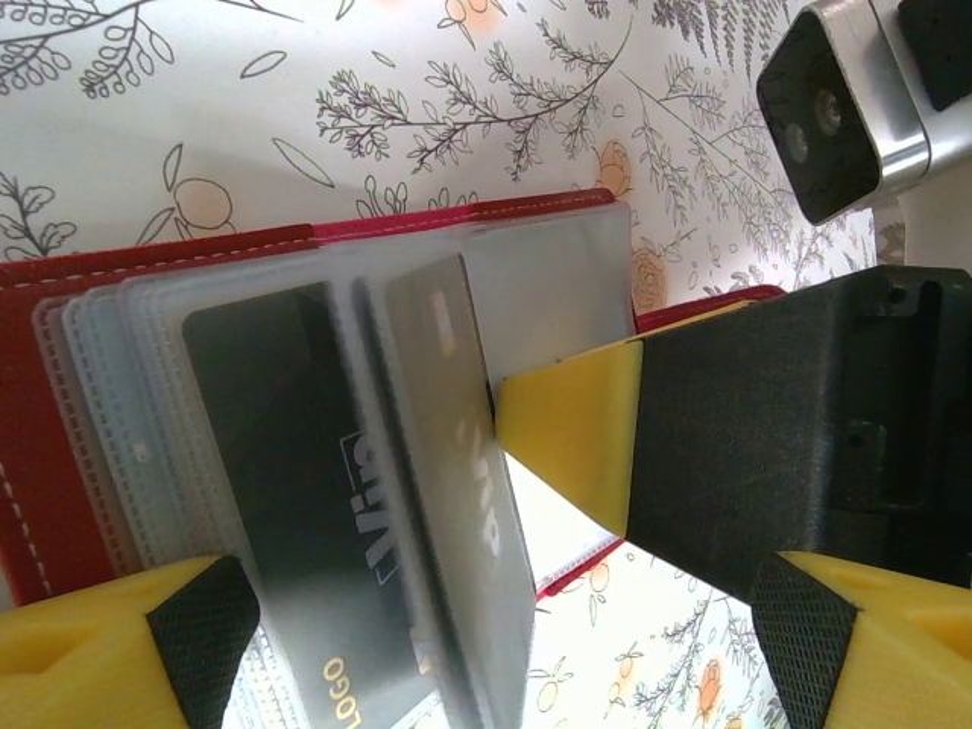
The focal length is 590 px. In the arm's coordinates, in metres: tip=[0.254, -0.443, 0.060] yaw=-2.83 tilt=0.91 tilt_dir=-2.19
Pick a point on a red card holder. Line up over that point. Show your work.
Red card holder: pixel (55, 545)
Where the gripper would land: (396, 549)
Gap right in the picture ≈ -0.054 m
Gap up in the picture ≈ 0.010 m
Picture right, in the arm's axes = (cos(yaw), sin(yaw)) = (cos(-2.83), sin(-2.83)) = (-0.952, -0.307)
Picture up, in the arm's axes = (-sin(yaw), cos(yaw)) = (0.307, -0.952)
Move = gap right × picture right + gap up × picture up = -0.054 × (-0.952, -0.307) + 0.010 × (0.307, -0.952) = (0.054, 0.007) m
Goal = tip + move = (0.254, -0.443) + (0.054, 0.007) = (0.308, -0.436) m
Length of the move = √(0.054² + 0.007²) = 0.054 m
Lined up already (within 0.02 m)? 0.054 ≥ 0.02, so no
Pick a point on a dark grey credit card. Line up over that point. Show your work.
Dark grey credit card: pixel (265, 353)
Where the gripper would land: (396, 549)
Gap right in the picture ≈ -0.028 m
Gap up in the picture ≈ 0.036 m
Picture right, in the arm's axes = (cos(yaw), sin(yaw)) = (cos(-2.83), sin(-2.83)) = (-0.952, -0.307)
Picture up, in the arm's axes = (-sin(yaw), cos(yaw)) = (0.307, -0.952)
Move = gap right × picture right + gap up × picture up = -0.028 × (-0.952, -0.307) + 0.036 × (0.307, -0.952) = (0.038, -0.026) m
Goal = tip + move = (0.254, -0.443) + (0.038, -0.026) = (0.292, -0.469) m
Length of the move = √(0.038² + (-0.026)²) = 0.046 m
Lined up already (within 0.02 m)? 0.046 ≥ 0.02, so no
